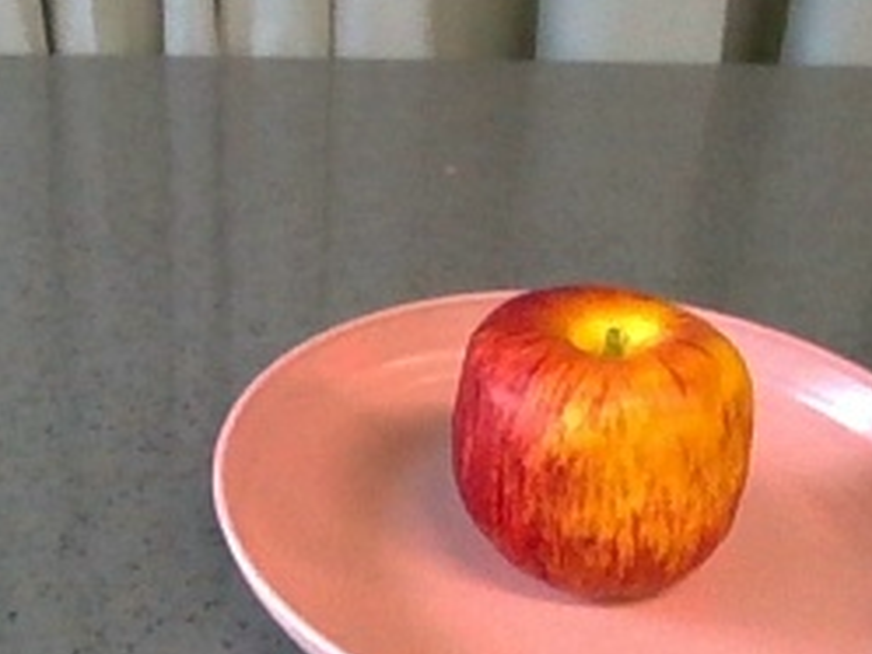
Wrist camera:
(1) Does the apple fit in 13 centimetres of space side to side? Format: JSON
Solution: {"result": true}
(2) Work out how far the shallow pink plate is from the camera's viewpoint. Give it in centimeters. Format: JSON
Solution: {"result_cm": 33.4}
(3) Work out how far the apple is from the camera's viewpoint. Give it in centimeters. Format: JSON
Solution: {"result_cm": 30.5}
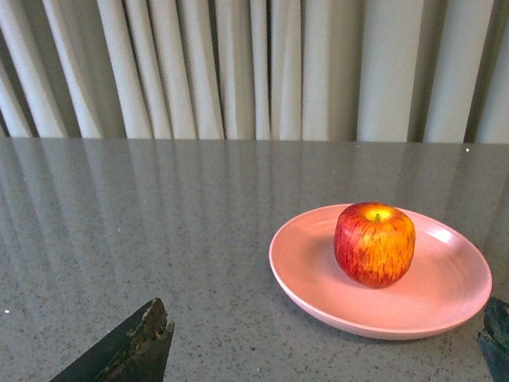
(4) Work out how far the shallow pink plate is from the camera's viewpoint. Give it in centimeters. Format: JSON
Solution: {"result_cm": 33.6}
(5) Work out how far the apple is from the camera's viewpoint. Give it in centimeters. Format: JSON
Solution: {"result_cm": 30.6}
